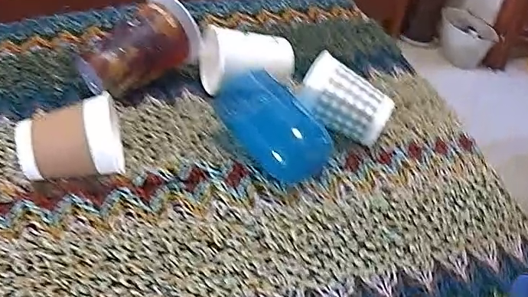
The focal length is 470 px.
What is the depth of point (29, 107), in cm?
48.4
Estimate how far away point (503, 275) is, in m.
0.357
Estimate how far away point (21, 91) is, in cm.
50.0
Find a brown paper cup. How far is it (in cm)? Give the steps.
Position in the image: (76, 141)
Endpoints: (63, 108), (73, 177)
Apparent span = √((73 − 63)² + (177 − 108)²) = 70 px
True span ≈ 5.8 cm
Distance from the camera = focal length × true span ÷ apparent span = 470 × 5.8 ÷ 70 = 38.9 cm
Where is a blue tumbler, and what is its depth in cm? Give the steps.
Position in the image: (275, 130)
Endpoints: (227, 80), (317, 174)
Apparent span = √((317 − 227)² + (174 − 80)²) = 130 px
True span ≈ 11.7 cm
Distance from the camera = focal length × true span ÷ apparent span = 470 × 11.7 ÷ 130 = 42.3 cm
